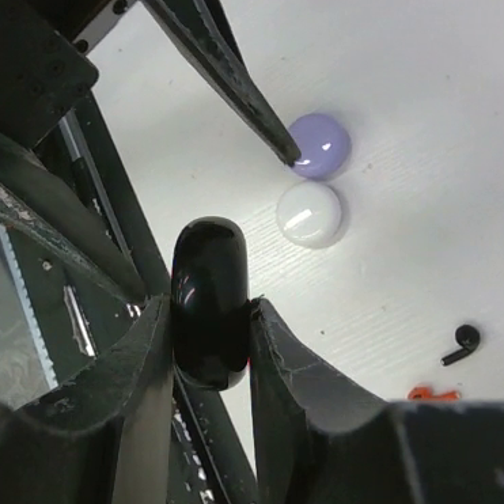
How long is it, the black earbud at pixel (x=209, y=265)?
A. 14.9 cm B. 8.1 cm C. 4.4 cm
C. 4.4 cm

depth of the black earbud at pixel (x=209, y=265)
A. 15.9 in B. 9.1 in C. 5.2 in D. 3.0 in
C. 5.2 in

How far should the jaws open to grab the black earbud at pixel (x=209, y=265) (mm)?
20 mm.

